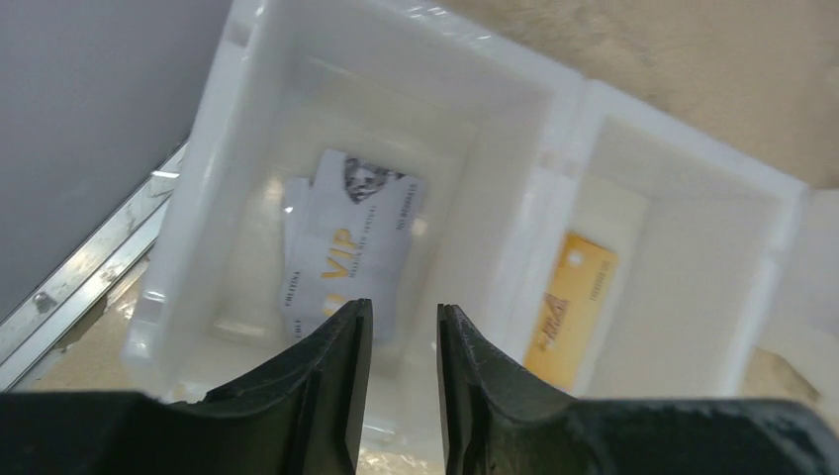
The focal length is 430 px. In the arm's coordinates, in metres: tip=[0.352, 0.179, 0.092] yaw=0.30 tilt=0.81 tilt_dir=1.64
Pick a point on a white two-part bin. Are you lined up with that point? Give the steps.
White two-part bin: pixel (554, 119)
Where the gripper would land, going straight down: (376, 278)
Offset right in the image: about 0.056 m
Offset up in the image: about 0.069 m
Image right, in the arm's axes = (cos(yaw), sin(yaw)) = (cos(0.30), sin(0.30)) = (0.955, 0.296)
Image up, in the arm's axes = (-sin(yaw), cos(yaw)) = (-0.296, 0.955)
Move = offset right * image right + offset up * image up = 0.056 * (0.955, 0.296) + 0.069 * (-0.296, 0.955) = (0.033, 0.082) m
New position = tip + move = (0.352, 0.179) + (0.033, 0.082) = (0.385, 0.261) m
Length of the move = sqrt(0.033^2 + 0.082^2) = 0.088 m
Lined up (within 0.02 m)? 0.088 >= 0.02, so no
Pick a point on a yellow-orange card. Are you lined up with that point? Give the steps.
Yellow-orange card: pixel (572, 308)
Where the gripper would land, going straight down: (376, 278)
Offset right in the image: about 0.116 m
Offset up in the image: about -0.022 m
Image right, in the arm's axes = (cos(yaw), sin(yaw)) = (cos(0.30), sin(0.30)) = (0.955, 0.296)
Image up, in the arm's axes = (-sin(yaw), cos(yaw)) = (-0.296, 0.955)
Move = offset right * image right + offset up * image up = 0.116 * (0.955, 0.296) + (-0.022) * (-0.296, 0.955) = (0.117, 0.013) m
New position = tip + move = (0.352, 0.179) + (0.117, 0.013) = (0.469, 0.192) m
Length of the move = sqrt(0.117^2 + 0.013^2) = 0.118 m
Lined up (within 0.02 m)? 0.118 >= 0.02, so no
